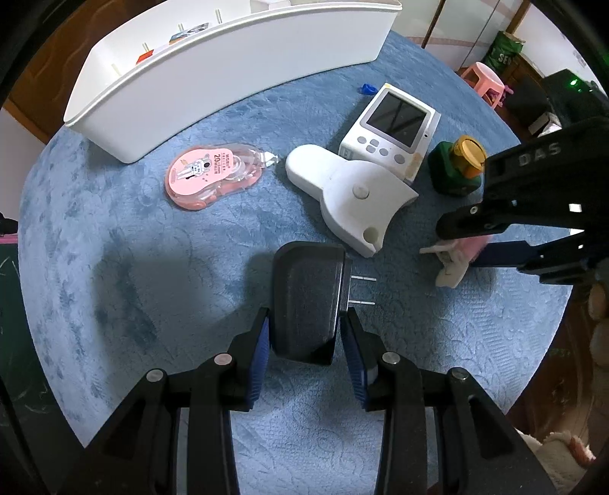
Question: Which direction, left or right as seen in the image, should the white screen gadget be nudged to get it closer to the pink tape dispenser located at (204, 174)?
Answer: left

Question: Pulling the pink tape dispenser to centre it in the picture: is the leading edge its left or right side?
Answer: right

